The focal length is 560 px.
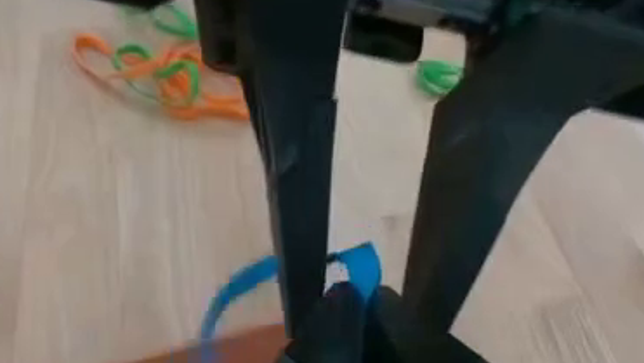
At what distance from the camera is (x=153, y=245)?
0.286 meters

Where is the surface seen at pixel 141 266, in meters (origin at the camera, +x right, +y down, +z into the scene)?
(-0.090, 0.043, 0.279)

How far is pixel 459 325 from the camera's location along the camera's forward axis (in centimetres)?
27.5

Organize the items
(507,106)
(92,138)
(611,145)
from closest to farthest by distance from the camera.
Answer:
(507,106) < (92,138) < (611,145)

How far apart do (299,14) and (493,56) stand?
0.044 meters

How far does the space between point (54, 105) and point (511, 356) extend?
0.293 meters

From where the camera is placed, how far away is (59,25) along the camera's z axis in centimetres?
38.1

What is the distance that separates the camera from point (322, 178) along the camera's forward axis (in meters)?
0.112

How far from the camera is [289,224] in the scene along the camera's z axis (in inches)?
4.38

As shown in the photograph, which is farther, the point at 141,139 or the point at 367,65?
the point at 367,65

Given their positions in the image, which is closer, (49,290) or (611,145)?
(49,290)

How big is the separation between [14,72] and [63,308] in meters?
0.172

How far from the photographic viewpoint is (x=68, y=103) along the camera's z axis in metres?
0.340

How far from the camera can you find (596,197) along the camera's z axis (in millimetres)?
335

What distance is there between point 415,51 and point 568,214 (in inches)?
8.35

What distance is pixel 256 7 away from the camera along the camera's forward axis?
0.105 metres

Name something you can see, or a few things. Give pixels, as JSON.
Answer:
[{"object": "blue rubber band", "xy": [276, 285]}]

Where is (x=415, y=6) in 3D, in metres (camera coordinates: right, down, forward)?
(0.021, -0.039, 0.127)
